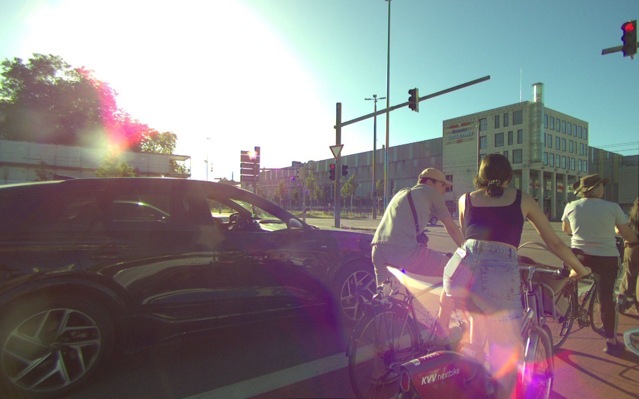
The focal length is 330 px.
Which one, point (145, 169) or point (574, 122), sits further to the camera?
point (574, 122)

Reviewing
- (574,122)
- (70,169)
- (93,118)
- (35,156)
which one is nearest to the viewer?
(35,156)

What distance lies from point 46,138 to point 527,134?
7920cm

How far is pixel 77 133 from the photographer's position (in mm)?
45555

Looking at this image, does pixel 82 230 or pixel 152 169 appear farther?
pixel 152 169

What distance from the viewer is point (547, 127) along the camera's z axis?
213 ft

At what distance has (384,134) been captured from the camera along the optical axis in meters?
19.8

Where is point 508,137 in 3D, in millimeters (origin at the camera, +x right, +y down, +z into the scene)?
(35659, -11854, 62602)

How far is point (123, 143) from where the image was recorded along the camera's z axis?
49.9m

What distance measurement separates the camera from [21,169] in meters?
37.6

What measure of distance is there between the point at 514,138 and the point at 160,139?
67.3 metres

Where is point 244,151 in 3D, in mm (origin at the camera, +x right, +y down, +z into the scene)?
(-7701, -4809, 32733)

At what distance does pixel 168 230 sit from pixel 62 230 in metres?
0.76

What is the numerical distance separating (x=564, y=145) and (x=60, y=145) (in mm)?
87844

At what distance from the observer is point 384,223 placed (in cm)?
257

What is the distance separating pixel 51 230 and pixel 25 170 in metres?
47.8

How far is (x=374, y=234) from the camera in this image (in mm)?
2569

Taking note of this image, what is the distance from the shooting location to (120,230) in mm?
2736

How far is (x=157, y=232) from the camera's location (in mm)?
2975

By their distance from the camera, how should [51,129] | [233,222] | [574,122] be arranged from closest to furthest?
[233,222]
[51,129]
[574,122]

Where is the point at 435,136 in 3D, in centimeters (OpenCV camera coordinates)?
(2629, -1460, 7572)

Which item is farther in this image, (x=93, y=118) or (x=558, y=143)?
(x=558, y=143)

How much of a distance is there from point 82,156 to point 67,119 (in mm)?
10909
